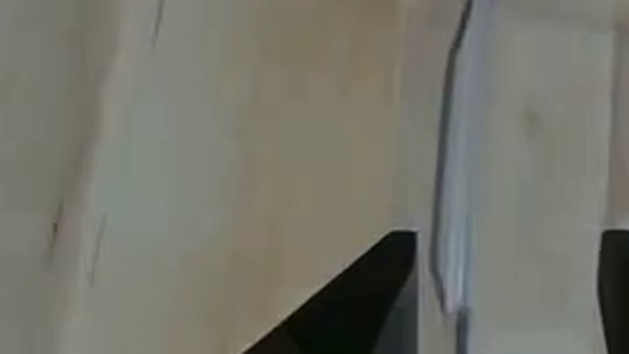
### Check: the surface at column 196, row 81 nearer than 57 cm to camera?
Yes

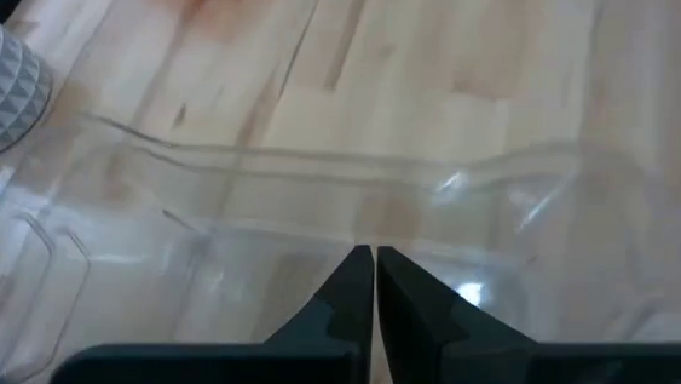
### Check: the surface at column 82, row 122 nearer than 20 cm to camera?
No

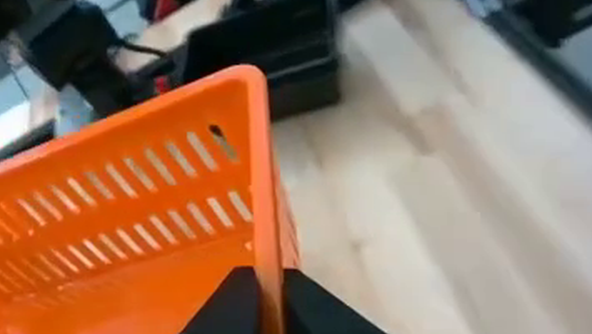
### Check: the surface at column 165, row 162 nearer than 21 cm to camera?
Yes

